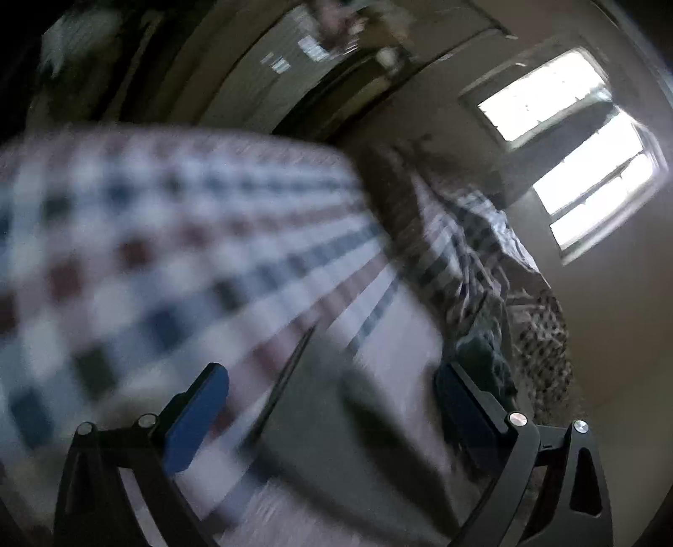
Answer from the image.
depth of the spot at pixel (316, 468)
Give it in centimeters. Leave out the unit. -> 13.6
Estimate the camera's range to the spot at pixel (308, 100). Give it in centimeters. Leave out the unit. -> 81.0
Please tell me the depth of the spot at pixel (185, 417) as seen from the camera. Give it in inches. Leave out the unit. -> 2.7
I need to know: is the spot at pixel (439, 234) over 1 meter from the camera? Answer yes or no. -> No
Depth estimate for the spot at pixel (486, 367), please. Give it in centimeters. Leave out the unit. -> 31.9
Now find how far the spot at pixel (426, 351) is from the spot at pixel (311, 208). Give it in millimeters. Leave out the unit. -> 273
